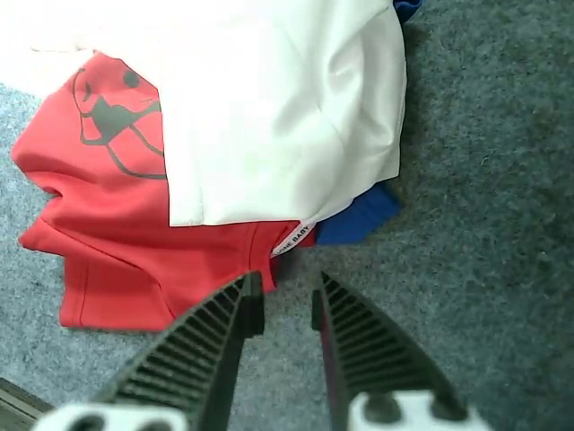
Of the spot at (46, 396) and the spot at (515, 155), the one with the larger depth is the spot at (46, 396).
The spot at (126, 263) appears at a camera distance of 0.249 metres.
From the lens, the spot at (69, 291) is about 0.295 metres away.
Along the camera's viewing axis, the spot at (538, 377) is 0.231 metres out.
